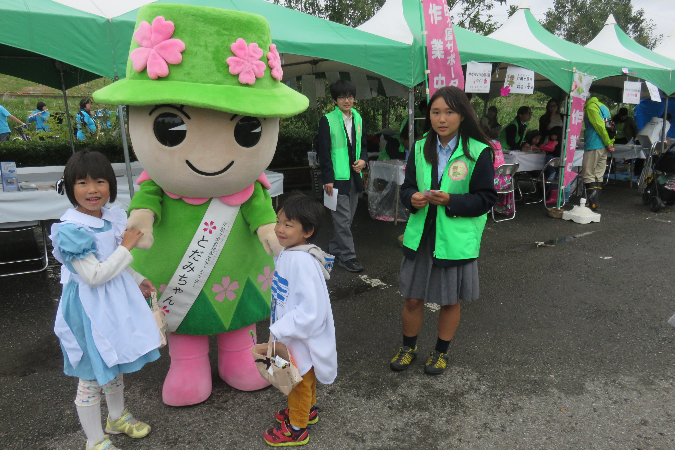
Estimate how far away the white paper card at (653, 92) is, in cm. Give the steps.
Edges: (645, 81), (660, 102)
Real size: about 43.3 cm
Size in pixels = sqrt((660 - 645)^2 + (102 - 81)^2) = 26 px
Focal length: about 450 px
Depth = focal length * real size / size in pixels = 450 * 43.3 / 26 = 749.4 cm
